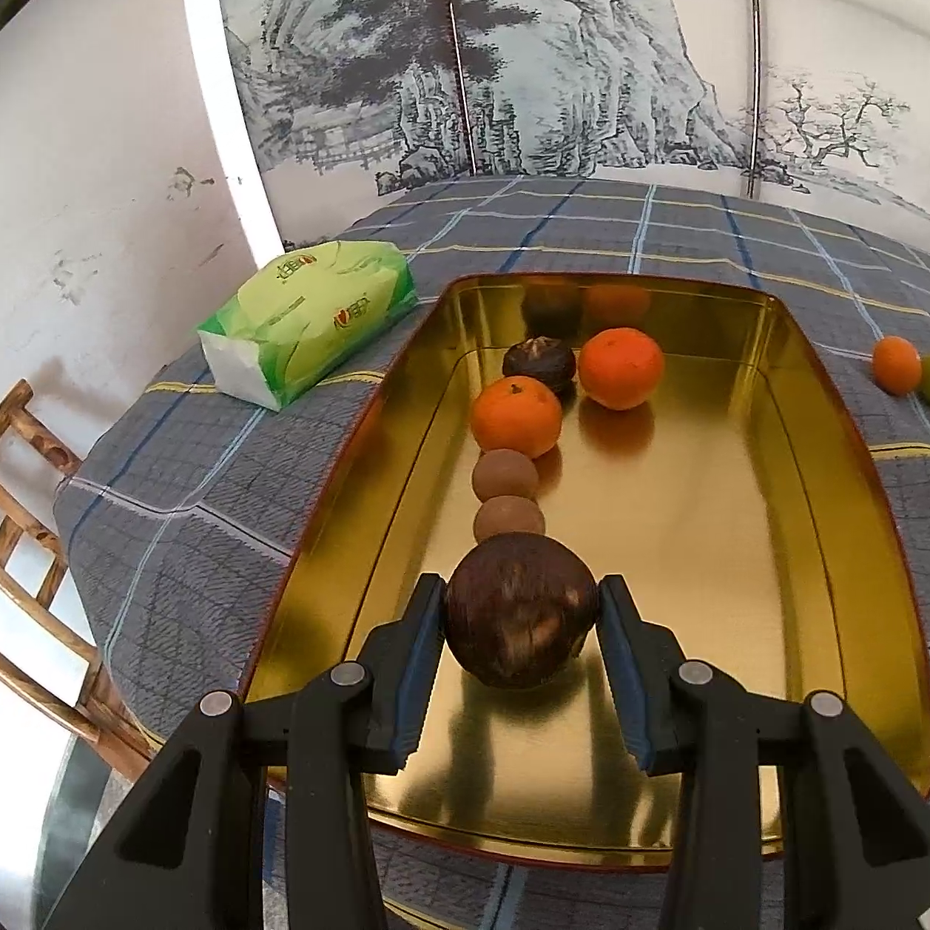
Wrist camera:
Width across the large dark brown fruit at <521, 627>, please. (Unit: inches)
Roughly 1.4 inches.
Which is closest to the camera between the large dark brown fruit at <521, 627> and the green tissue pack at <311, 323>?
Looks like the large dark brown fruit.
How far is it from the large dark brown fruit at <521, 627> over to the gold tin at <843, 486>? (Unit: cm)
Somewhere around 12.9 centimetres.
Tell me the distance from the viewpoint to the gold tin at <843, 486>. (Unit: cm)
I'd estimate 13.7 centimetres.
